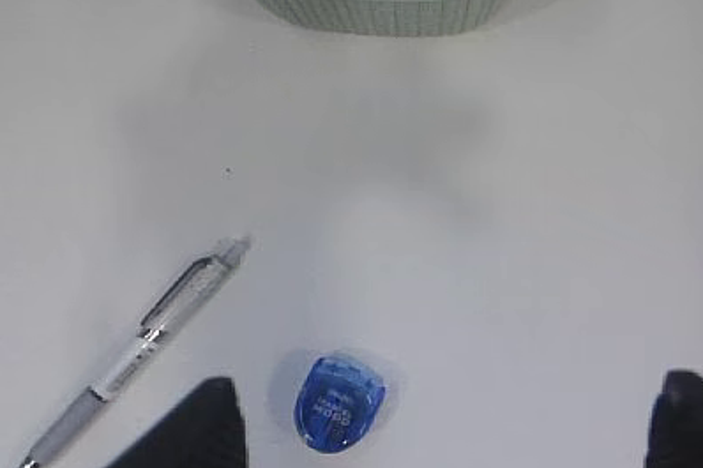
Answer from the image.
**Question:** please estimate depth for the grey pen
Roughly is fine.
**Answer:** 418 mm

**Question:** What is the depth value of the blue pencil sharpener? Roughly is fine.
**Answer:** 399 mm

**Question:** For a 20 mm opening, is the blue pencil sharpener narrow enough? Yes or no?
**Answer:** no

